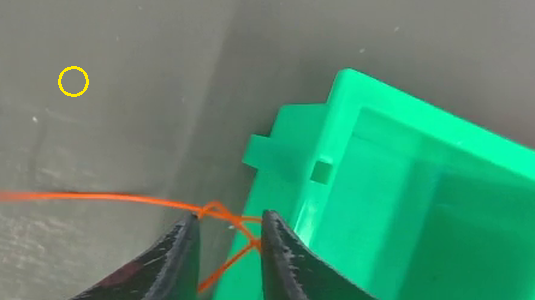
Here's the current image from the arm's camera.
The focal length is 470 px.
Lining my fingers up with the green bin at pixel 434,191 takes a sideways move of 108 millimetres to the right.
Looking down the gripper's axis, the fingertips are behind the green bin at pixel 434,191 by 68 millimetres.
